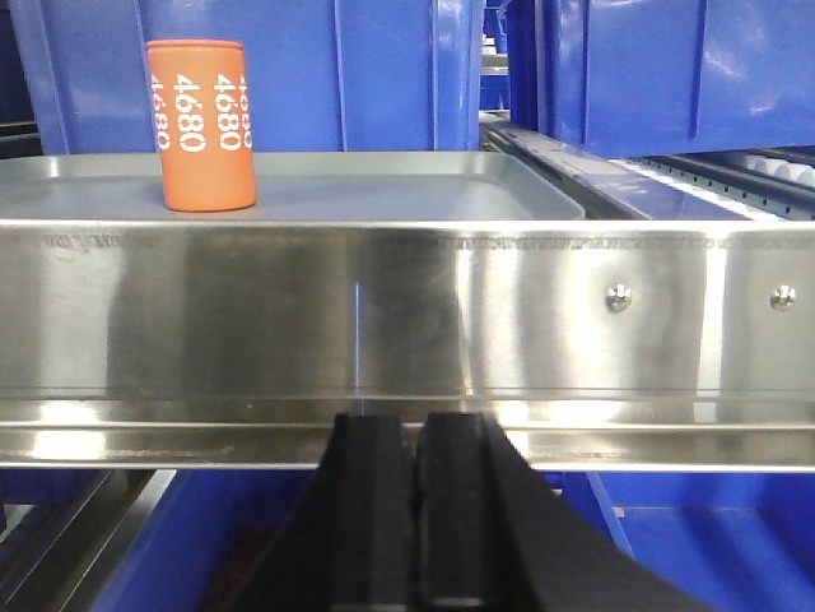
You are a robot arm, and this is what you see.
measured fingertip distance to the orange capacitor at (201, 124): 23.1 cm
